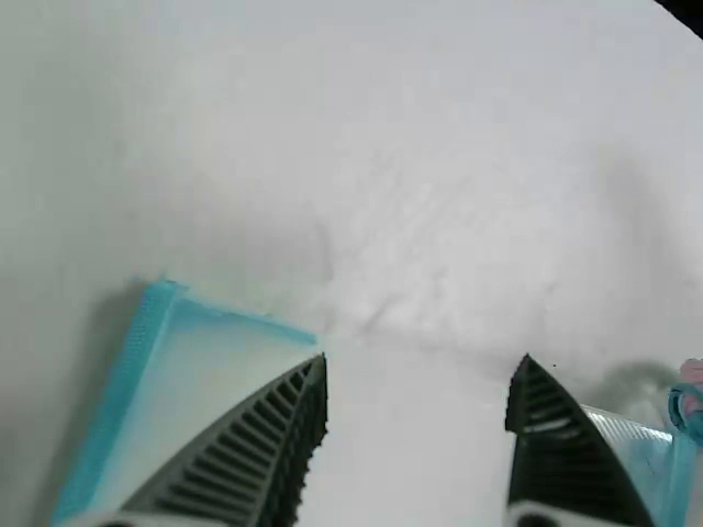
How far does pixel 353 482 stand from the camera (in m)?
0.182

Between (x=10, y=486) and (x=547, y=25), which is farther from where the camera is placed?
(x=547, y=25)

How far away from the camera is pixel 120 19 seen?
22.0cm

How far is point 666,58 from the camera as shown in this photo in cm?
30.2

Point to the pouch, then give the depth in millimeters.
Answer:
(210,374), 181 millimeters

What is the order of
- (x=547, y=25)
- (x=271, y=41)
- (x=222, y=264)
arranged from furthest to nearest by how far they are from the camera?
(x=547, y=25) > (x=271, y=41) > (x=222, y=264)

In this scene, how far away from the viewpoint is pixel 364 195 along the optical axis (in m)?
0.222

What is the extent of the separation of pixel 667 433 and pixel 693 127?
179 millimetres

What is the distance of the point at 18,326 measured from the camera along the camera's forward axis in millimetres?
171

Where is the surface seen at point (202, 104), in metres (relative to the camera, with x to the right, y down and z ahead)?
(-0.065, -0.070, 0.217)

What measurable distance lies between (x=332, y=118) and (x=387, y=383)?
4.84 inches

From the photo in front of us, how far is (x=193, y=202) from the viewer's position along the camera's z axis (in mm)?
201

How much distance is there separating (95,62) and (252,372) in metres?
0.147

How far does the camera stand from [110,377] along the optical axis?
0.565 feet

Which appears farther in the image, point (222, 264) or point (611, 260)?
point (611, 260)

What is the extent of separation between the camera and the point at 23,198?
0.608ft

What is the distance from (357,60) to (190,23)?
0.260 feet

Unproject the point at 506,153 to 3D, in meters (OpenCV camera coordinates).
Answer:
(0.078, -0.057, 0.250)
